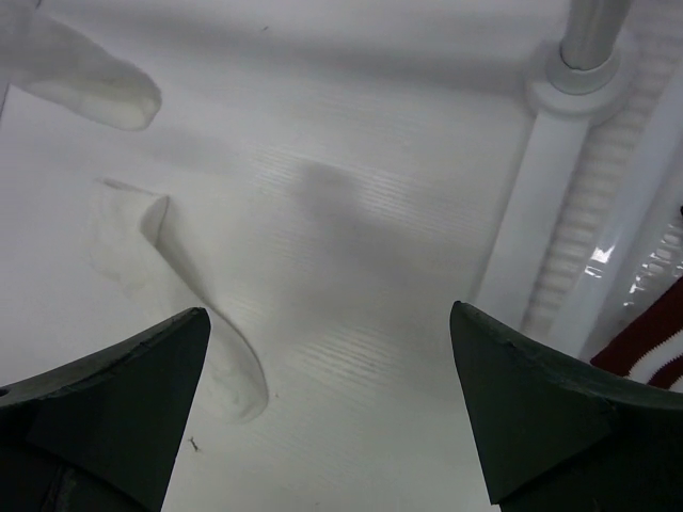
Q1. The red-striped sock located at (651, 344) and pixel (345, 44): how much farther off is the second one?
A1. Relative to the camera, pixel (345, 44) is deeper than the red-striped sock located at (651, 344) by 90mm.

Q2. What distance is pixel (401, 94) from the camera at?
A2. Along the camera's viewing axis, pixel (401, 94) is 296mm out.

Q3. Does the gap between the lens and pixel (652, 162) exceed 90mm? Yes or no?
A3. yes

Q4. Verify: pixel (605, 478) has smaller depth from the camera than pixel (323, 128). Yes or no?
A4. yes

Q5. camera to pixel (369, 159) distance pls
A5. Pixel (369, 159) has a depth from the camera of 304mm.

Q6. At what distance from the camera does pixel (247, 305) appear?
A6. The camera depth at pixel (247, 305) is 336mm.

